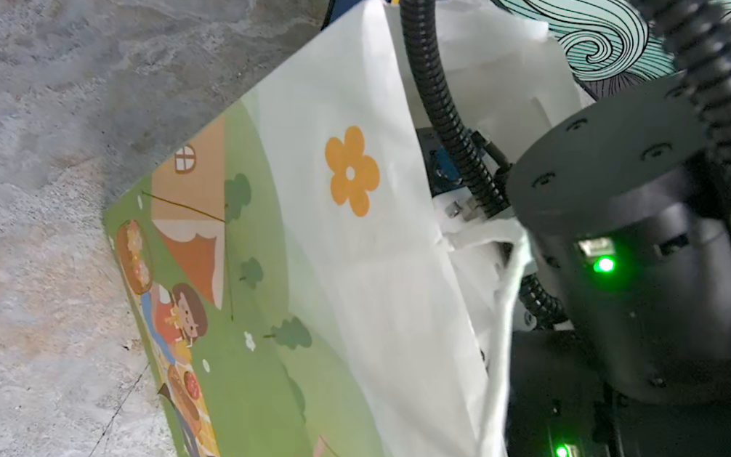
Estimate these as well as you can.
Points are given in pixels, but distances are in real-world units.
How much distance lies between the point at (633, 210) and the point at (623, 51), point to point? 83.1 cm
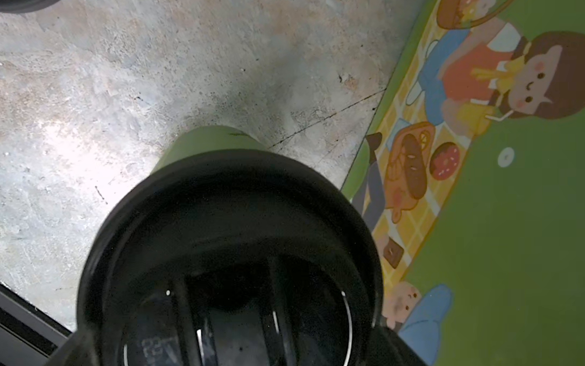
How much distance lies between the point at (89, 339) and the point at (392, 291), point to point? 12.2 cm
